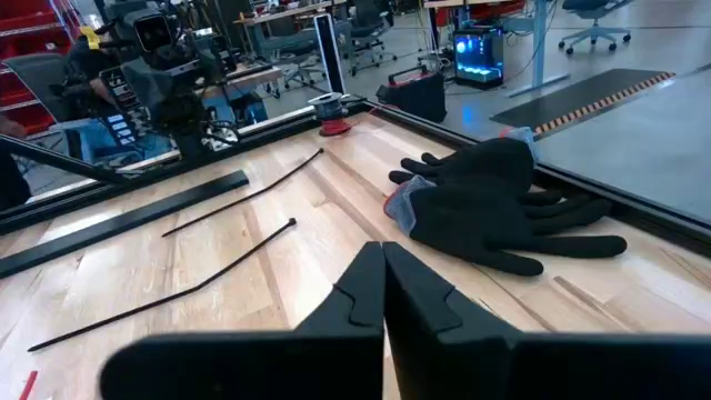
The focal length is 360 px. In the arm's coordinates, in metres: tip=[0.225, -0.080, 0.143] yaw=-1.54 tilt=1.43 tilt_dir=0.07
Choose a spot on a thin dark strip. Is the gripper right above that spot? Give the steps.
Thin dark strip: pixel (223, 271)
Going straight down, the gripper lands: below the picture
Offset right in the picture ≈ -0.194 m
Offset up in the picture ≈ 0.220 m
Picture right, in the arm's axes = (cos(yaw), sin(yaw)) = (cos(-1.54), sin(-1.54)) = (0.031, -1.000)
Picture up, in the arm's axes = (-sin(yaw), cos(yaw)) = (1.000, 0.031)
Move = offset right × picture right + offset up × picture up = -0.194 × (0.031, -1.000) + 0.220 × (1.000, 0.031) = (0.214, 0.201) m
New position = tip + move = (0.225, -0.080) + (0.214, 0.201) = (0.439, 0.121) m
Length of the move = √(0.214² + 0.201²) = 0.294 m
Lined up (within 0.02 m)? 0.294 ≥ 0.02, so no
